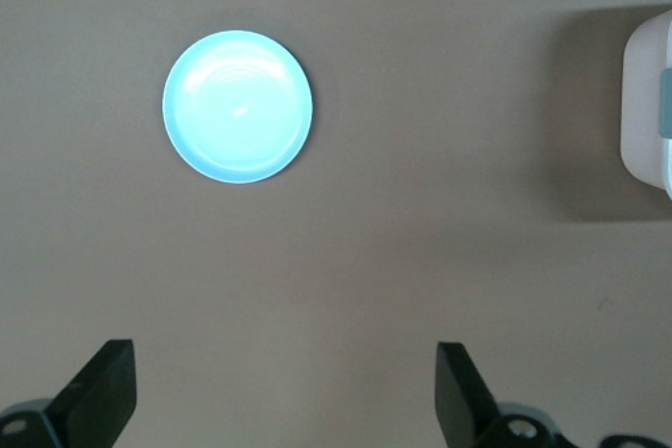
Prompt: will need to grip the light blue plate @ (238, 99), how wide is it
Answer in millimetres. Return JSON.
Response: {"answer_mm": 185}

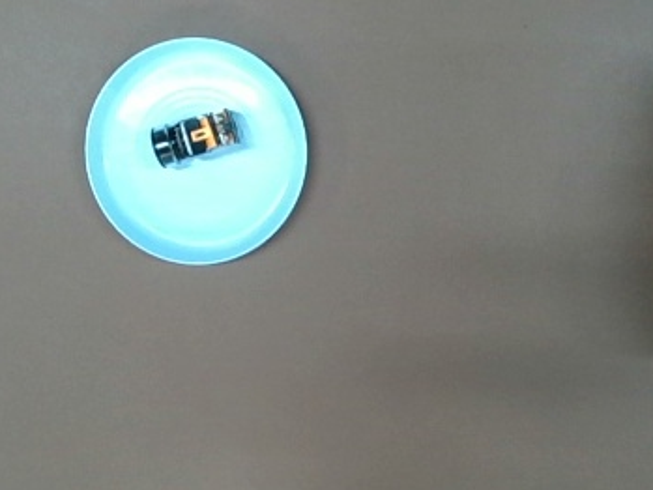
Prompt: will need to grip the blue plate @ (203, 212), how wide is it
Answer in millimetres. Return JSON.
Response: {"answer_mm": 184}

